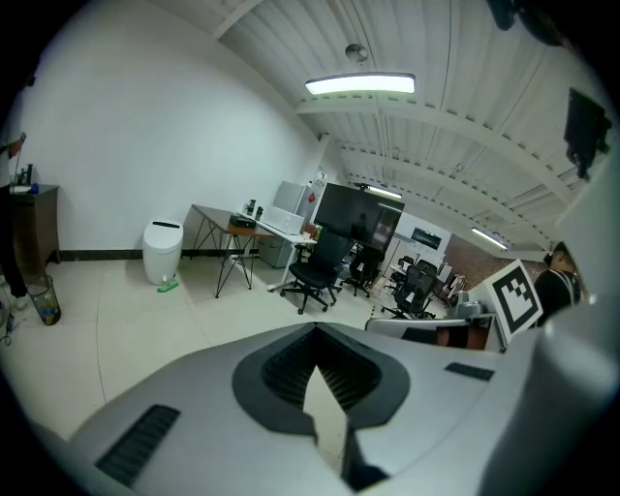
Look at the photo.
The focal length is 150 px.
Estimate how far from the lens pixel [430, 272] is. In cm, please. That's 178.2cm.
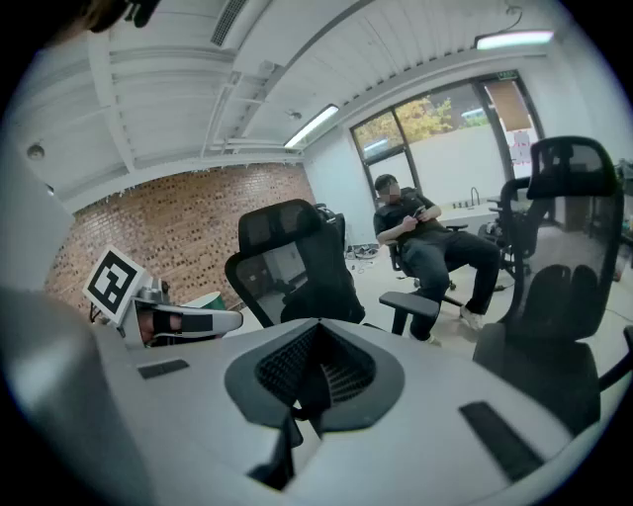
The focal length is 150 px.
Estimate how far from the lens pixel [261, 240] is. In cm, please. That's 55.4cm.
